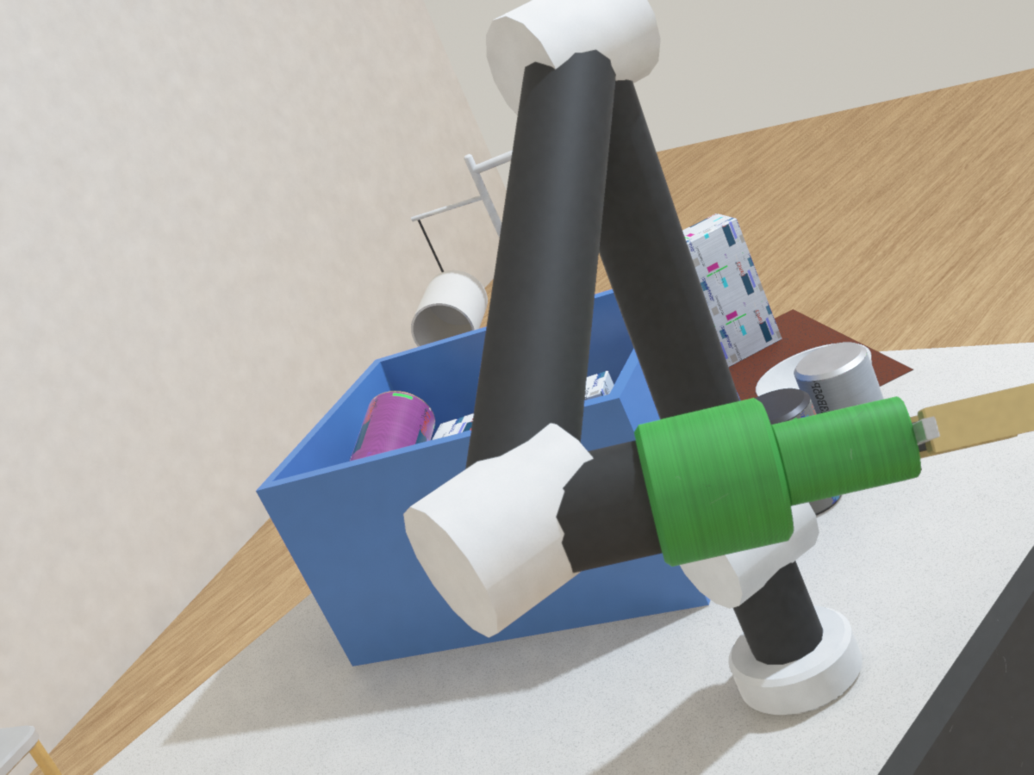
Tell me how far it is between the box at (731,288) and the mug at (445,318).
0.38m or so.

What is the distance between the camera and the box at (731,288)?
1.63m from the camera.

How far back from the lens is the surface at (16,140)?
Approximately 3.92m.

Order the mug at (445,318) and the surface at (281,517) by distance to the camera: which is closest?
The surface at (281,517), I think.

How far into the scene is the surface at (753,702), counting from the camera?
Estimated at 1.01m.

